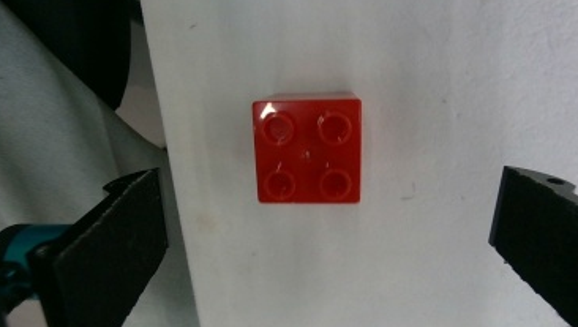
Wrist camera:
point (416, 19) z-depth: 125 millimeters
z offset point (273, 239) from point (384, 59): 21 millimeters
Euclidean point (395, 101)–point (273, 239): 76 millimeters
